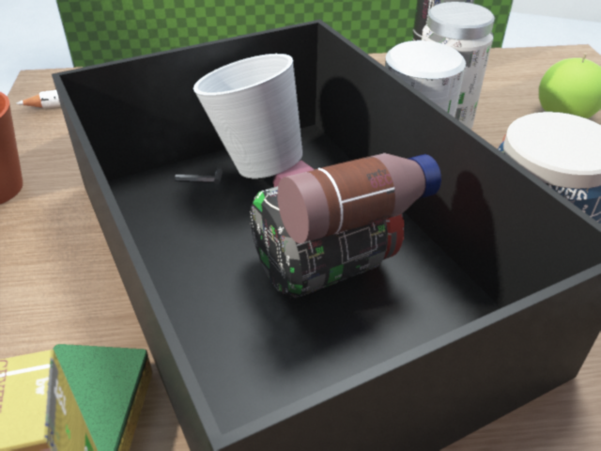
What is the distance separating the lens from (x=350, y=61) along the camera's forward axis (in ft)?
1.813

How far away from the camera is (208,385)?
1.333 ft

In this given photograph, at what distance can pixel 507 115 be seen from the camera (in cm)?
68.7

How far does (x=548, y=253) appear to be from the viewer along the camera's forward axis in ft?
1.300

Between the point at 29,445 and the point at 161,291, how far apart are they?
287mm

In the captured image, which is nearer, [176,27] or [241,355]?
[241,355]

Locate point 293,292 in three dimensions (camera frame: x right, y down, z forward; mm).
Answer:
(-5, 50, 437)

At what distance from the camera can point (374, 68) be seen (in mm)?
520

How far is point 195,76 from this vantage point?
0.559 m

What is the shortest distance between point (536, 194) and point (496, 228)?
2.12 inches

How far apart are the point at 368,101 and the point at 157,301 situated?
31.4cm

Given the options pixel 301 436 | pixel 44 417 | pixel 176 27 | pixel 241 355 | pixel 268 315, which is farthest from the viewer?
pixel 176 27

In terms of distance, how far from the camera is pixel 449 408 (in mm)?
340

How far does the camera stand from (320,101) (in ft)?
2.078

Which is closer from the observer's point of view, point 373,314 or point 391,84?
point 373,314

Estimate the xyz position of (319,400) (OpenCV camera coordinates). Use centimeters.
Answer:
(0.9, 7.9, 26.5)

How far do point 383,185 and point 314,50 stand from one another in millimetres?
266
